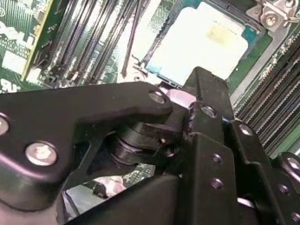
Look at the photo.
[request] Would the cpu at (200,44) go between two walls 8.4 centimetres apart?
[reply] yes
